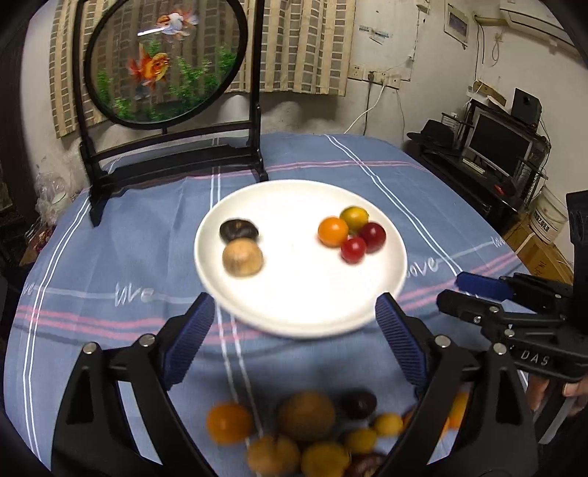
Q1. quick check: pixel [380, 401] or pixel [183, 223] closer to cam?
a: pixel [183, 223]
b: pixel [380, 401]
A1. b

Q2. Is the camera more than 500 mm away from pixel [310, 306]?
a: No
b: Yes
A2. a

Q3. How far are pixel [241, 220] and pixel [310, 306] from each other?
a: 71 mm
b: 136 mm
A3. b

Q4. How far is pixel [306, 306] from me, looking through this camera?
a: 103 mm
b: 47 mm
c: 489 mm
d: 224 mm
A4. d

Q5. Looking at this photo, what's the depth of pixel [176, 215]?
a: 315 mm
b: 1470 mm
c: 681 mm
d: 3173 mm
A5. a

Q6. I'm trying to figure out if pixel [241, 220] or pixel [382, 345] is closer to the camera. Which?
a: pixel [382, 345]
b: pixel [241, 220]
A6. a

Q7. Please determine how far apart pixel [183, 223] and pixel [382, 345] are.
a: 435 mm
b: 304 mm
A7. b

